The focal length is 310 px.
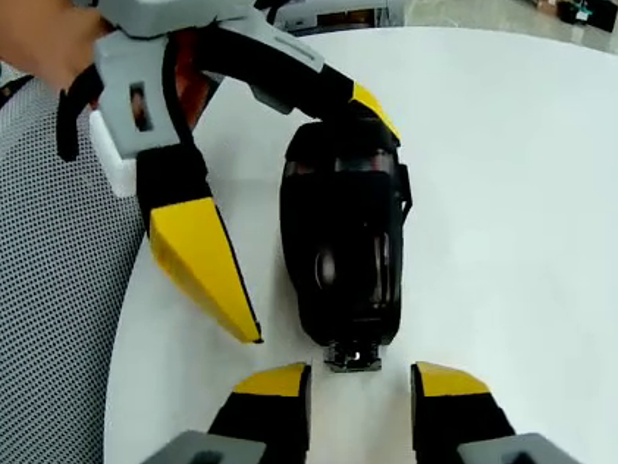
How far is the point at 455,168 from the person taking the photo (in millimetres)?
201

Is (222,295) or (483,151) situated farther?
(483,151)

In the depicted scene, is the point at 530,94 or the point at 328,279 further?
the point at 530,94

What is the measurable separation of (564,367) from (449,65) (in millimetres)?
326

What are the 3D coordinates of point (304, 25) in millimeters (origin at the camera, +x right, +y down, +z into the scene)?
(-41, -650, 831)

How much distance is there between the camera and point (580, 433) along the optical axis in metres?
0.085

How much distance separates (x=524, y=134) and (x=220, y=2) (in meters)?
0.249

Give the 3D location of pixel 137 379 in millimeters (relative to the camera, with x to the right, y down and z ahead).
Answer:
(-112, 91, 157)

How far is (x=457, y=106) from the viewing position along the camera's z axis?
243 millimetres

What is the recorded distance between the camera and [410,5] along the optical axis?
2.542 metres

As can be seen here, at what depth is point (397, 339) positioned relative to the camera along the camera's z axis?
0.145m

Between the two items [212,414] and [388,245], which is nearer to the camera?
[388,245]

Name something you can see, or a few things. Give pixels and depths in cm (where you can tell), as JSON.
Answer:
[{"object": "tape measure", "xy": [344, 222], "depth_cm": 11.1}, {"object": "mesh chair", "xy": [19, 298]}]

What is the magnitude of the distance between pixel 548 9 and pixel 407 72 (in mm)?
4266

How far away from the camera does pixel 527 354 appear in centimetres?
12.1

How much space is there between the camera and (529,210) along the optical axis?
168mm

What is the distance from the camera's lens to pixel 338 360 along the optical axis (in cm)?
12.8

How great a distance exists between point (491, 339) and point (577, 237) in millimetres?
100
